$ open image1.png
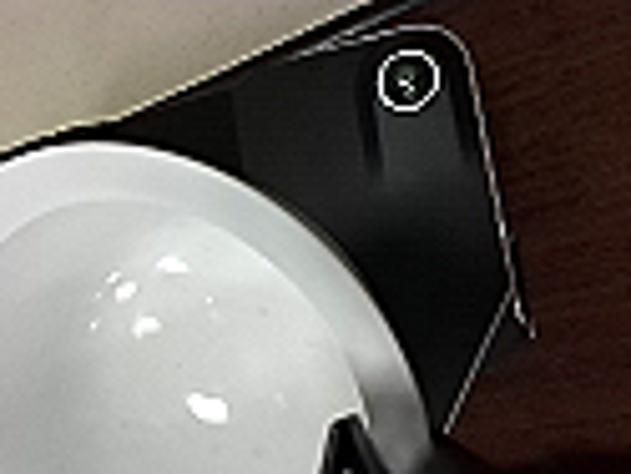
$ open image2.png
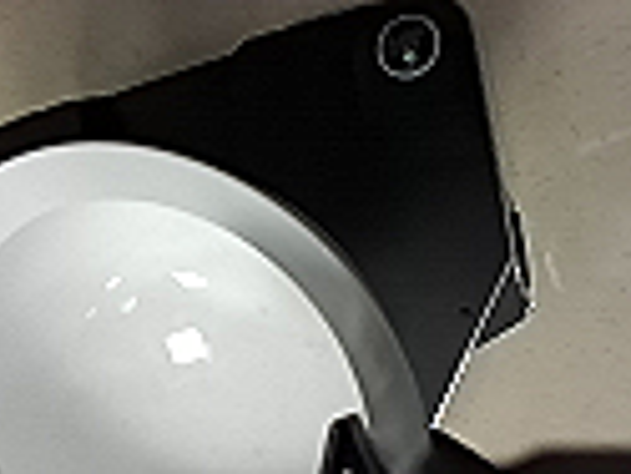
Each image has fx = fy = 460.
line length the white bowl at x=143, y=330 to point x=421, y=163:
291 mm
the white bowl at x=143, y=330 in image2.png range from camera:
168 mm
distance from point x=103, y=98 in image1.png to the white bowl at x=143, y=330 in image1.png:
780 mm
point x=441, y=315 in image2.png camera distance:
390 mm
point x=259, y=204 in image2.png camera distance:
153 mm
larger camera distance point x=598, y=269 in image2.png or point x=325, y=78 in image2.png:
point x=598, y=269 in image2.png
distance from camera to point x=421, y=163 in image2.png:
394 mm
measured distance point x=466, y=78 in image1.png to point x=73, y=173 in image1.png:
345 mm
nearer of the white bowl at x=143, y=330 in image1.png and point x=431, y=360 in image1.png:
the white bowl at x=143, y=330 in image1.png
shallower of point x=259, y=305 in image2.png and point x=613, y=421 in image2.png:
point x=259, y=305 in image2.png
